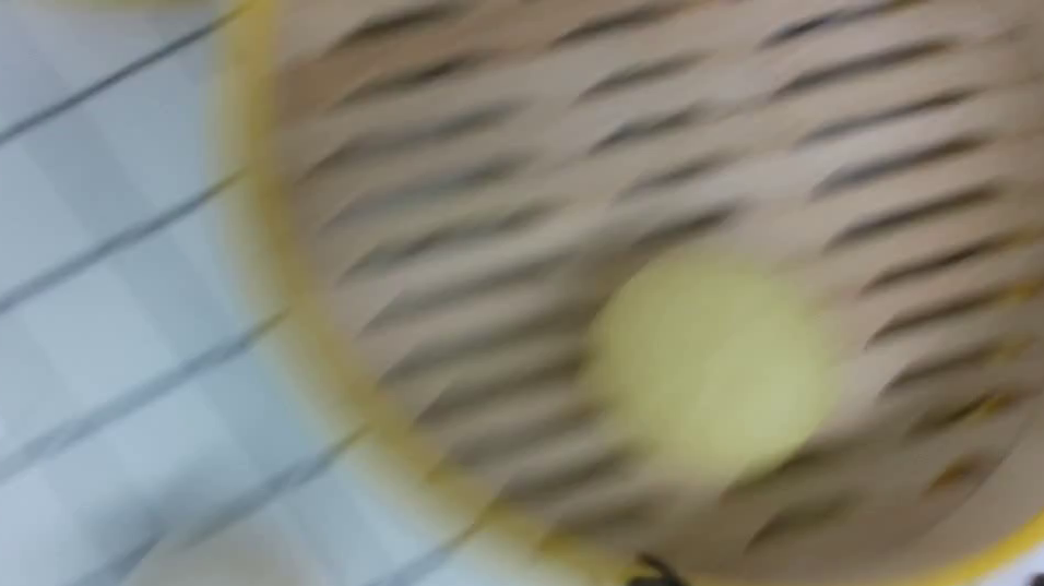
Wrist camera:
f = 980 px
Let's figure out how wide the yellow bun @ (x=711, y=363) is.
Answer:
5.3 cm
